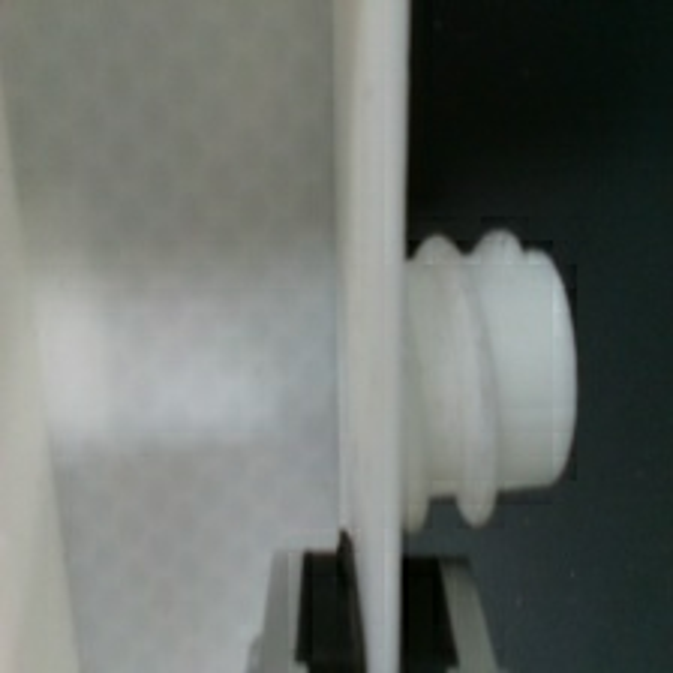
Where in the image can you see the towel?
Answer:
not in frame
